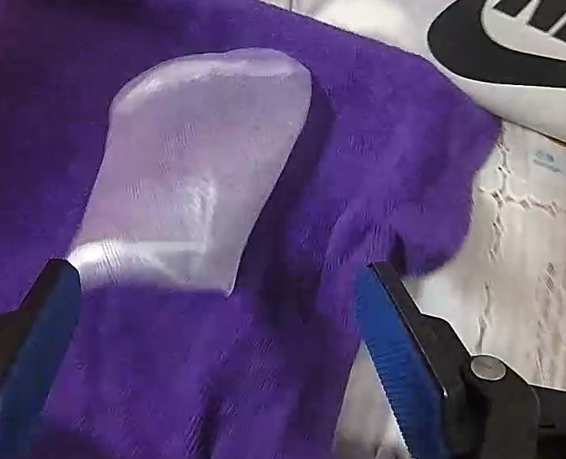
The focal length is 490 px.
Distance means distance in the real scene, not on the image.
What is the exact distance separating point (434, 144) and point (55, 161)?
15.6 centimetres

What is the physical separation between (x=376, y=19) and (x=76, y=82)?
0.460 ft

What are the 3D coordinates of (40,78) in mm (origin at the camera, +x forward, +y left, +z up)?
(209, 117, 71)

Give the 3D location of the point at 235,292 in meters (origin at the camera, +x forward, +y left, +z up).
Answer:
(0.179, 0.017, -0.023)

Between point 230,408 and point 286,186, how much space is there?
8.6cm

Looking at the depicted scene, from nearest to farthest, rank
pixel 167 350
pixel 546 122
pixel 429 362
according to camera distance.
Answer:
pixel 429 362 → pixel 167 350 → pixel 546 122

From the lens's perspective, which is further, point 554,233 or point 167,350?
point 554,233

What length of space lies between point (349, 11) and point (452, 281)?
11.8 cm

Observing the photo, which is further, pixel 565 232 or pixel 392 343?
pixel 565 232

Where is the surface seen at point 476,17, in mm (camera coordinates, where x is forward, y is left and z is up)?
(164, -76, 77)

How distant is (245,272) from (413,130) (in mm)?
81

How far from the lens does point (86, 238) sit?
17.6 centimetres

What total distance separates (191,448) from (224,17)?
173mm

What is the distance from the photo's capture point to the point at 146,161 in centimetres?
19.2

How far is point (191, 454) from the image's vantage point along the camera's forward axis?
6.22 inches

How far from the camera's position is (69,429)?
0.160 m

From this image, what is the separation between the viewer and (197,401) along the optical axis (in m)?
0.164

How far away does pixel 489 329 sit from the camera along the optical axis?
18.7cm

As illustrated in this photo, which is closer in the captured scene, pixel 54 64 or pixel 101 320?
pixel 101 320

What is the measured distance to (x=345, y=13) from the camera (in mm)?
187

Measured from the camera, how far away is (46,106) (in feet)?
0.671

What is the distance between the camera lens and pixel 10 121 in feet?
0.660

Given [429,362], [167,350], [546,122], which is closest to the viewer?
[429,362]
